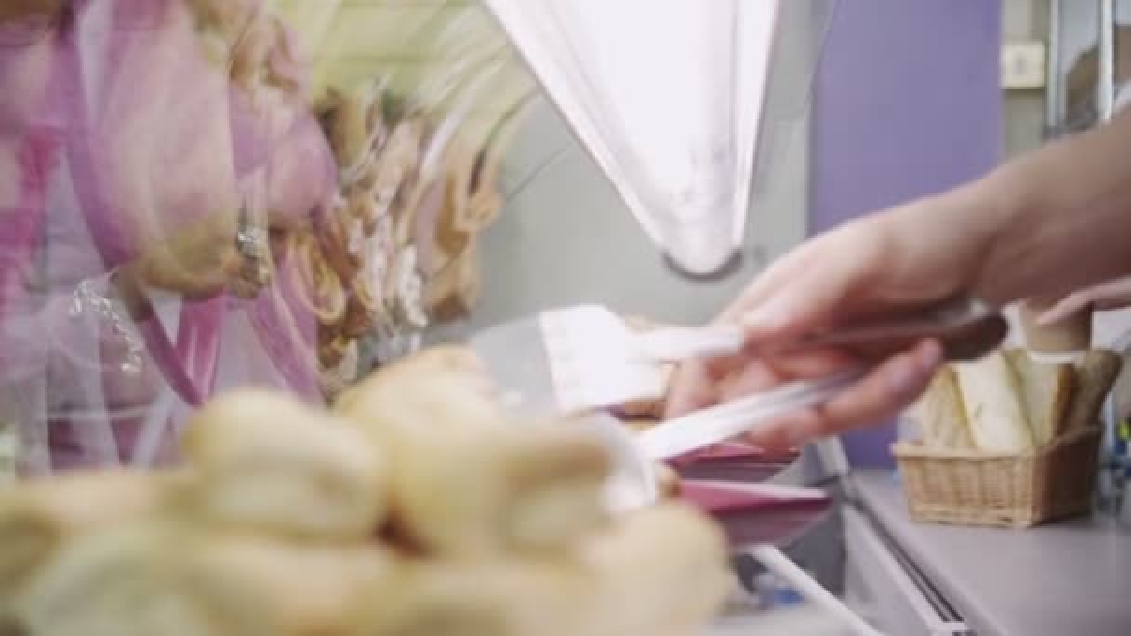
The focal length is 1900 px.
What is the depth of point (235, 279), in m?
1.484
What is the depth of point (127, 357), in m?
1.450
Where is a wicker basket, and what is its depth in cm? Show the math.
Pixel: (1001, 482)
Endpoints: (904, 488), (1094, 477)
Size in the image = sqrt((1094 - 904)^2 + (488 - 477)^2) = 190 px
Physical size: about 23.0 cm
Distance = focal length * physical size / size in the image = 1900 * 23.0 / 190 = 230.0 cm
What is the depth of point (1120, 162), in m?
1.431
